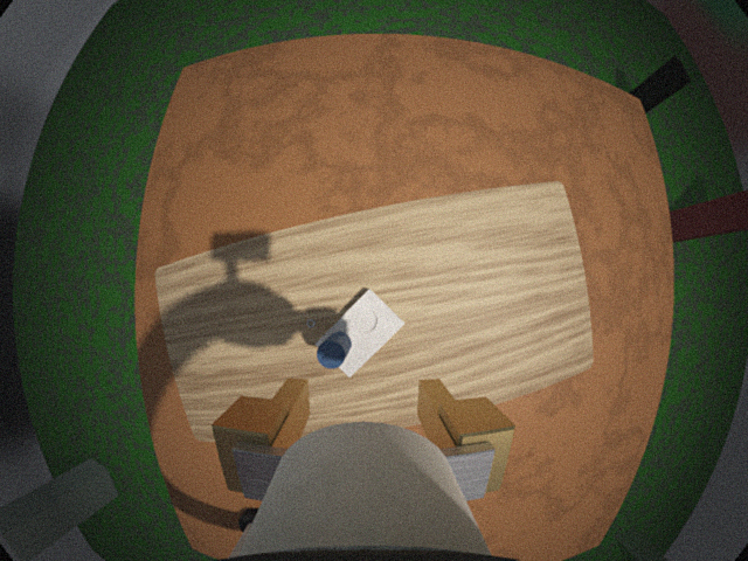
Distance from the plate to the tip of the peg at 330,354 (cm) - 5.6 centimetres
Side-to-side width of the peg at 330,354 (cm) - 2.8 centimetres
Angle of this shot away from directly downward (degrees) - 2 deg
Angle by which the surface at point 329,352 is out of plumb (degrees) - 90 deg
